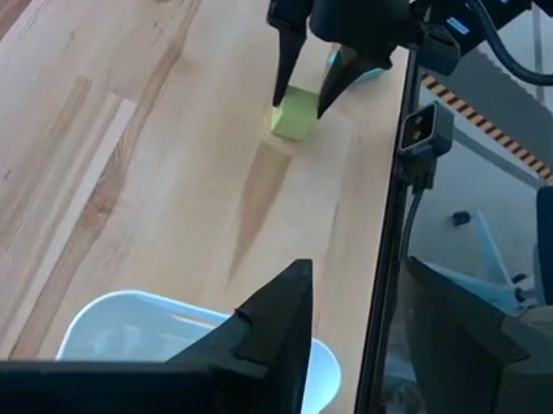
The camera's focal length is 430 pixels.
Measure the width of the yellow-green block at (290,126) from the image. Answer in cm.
3.5 centimeters
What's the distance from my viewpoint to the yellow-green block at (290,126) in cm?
35.4 centimeters
